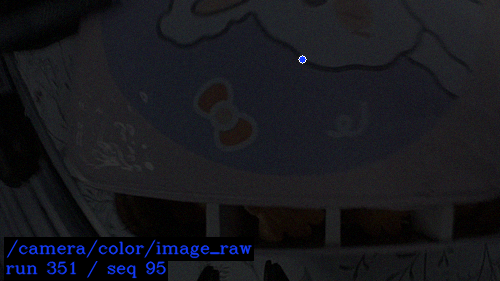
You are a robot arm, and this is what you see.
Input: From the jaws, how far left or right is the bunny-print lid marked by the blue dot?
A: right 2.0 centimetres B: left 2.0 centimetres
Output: A
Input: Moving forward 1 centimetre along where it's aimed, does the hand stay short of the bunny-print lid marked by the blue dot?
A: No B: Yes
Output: B
